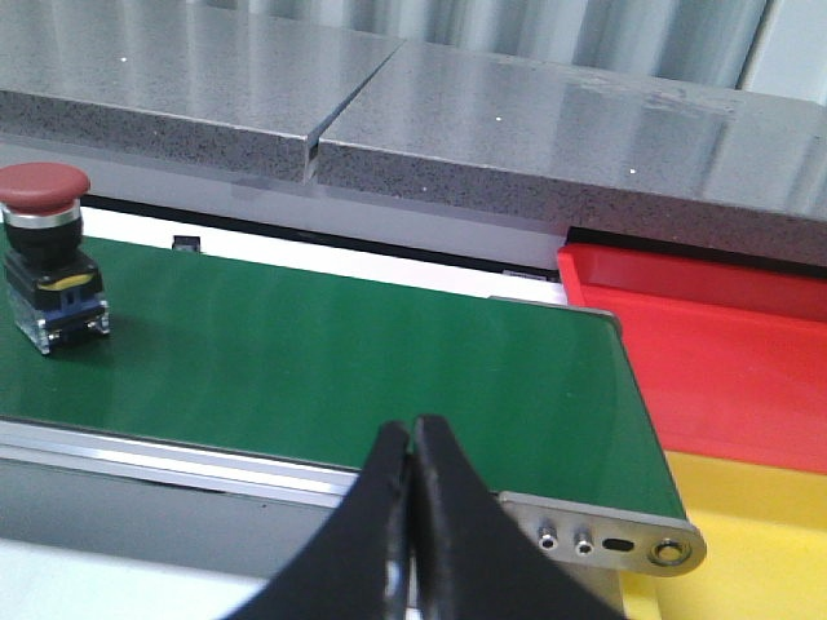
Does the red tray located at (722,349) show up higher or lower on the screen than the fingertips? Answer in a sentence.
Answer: The red tray located at (722,349) is higher in the frame.
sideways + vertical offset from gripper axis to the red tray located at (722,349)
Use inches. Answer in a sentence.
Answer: Shift 9.2 inches to the right and 5.5 inches down.
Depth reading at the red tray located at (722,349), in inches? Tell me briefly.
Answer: About 19.2 inches from the camera.
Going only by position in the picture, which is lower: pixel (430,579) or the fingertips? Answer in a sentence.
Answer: In the picture, pixel (430,579) appears lower than the fingertips.
